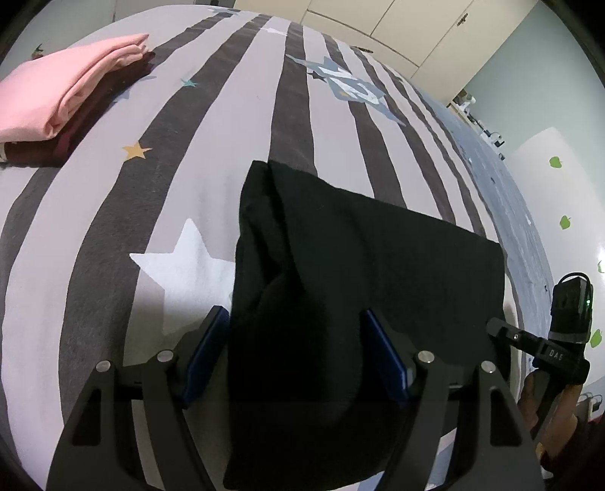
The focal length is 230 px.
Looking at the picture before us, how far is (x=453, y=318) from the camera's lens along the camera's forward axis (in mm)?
153

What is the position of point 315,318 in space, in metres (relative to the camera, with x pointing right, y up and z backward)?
(0.008, -0.031, -0.101)

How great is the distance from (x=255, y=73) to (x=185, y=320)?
0.263 metres

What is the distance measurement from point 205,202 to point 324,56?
0.414 m

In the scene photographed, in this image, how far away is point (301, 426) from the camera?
7.9 cm

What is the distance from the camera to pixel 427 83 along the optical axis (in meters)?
1.115

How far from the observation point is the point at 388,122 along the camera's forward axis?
277 millimetres

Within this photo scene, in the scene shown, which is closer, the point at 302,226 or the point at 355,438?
the point at 355,438

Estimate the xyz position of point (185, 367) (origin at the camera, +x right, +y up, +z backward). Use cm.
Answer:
(-3.7, -3.9, -6.2)

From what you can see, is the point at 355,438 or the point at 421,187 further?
the point at 421,187

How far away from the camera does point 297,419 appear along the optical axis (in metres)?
0.080

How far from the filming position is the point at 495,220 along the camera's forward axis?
32.8cm

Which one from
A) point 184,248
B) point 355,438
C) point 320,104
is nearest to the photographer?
point 355,438

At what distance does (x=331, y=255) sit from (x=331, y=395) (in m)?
0.073

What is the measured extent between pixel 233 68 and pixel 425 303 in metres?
0.305

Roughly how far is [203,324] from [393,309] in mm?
113

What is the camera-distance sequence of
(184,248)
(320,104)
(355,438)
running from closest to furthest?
(355,438), (184,248), (320,104)

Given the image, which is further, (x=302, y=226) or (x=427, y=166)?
(x=427, y=166)

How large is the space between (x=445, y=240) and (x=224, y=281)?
19.4 cm

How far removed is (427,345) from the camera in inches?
5.33

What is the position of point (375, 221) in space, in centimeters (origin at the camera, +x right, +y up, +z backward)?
(5.6, 1.9, -16.0)

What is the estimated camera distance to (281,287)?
0.109 m

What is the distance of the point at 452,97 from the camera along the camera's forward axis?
3.842 feet
